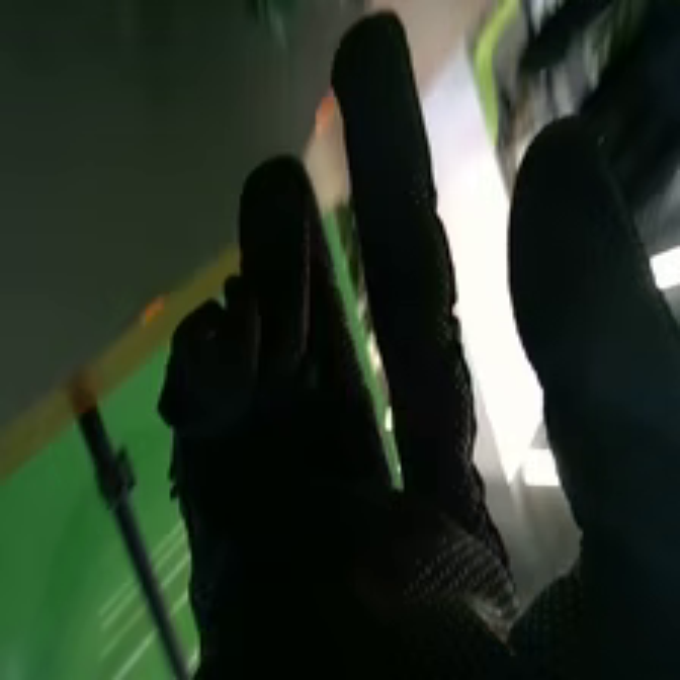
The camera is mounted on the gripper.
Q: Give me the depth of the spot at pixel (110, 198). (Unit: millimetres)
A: 173 millimetres.
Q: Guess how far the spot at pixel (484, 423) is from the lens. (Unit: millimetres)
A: Roughly 3254 millimetres from the viewpoint.
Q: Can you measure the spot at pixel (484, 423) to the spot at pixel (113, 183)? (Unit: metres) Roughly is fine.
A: The distance is about 3.45 metres.
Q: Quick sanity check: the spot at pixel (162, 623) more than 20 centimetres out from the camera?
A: yes
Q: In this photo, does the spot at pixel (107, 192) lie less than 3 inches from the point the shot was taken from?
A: no
